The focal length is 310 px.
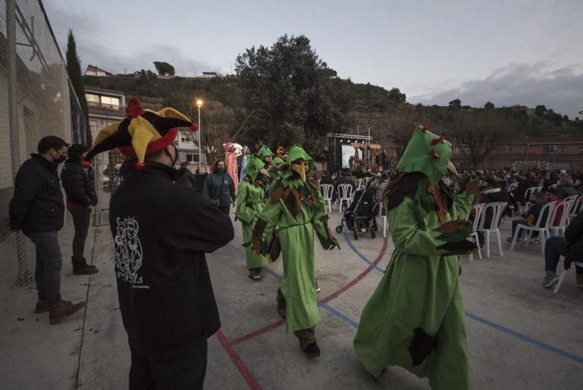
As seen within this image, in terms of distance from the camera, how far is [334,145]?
2473 cm

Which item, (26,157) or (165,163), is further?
(26,157)

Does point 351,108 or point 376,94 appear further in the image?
point 376,94

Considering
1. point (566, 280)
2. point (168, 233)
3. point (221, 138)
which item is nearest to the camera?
point (168, 233)

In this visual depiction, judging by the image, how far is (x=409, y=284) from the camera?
87.7 inches

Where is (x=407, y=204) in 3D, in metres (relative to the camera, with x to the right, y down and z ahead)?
(0.82, 0.06, 2.16)

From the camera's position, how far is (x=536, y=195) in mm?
7067

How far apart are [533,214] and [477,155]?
30720 millimetres

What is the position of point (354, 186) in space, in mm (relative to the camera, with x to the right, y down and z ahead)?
(2365, -334, 11507)

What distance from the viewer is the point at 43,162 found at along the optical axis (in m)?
3.36

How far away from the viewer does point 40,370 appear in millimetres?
2665

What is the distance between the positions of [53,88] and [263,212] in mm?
6081

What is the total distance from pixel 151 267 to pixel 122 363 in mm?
1979

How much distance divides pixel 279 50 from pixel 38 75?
2038 centimetres

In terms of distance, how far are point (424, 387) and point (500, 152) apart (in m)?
49.6

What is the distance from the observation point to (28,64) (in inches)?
177

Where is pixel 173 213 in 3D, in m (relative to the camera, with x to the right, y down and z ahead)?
(-0.51, 0.08, 1.36)

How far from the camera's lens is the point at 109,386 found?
250cm

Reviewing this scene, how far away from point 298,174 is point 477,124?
34947 millimetres

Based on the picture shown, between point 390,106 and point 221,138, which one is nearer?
point 221,138

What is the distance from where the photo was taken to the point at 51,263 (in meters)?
3.33

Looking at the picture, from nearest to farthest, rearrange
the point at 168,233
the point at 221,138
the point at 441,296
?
1. the point at 168,233
2. the point at 441,296
3. the point at 221,138

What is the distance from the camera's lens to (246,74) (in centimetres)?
2355
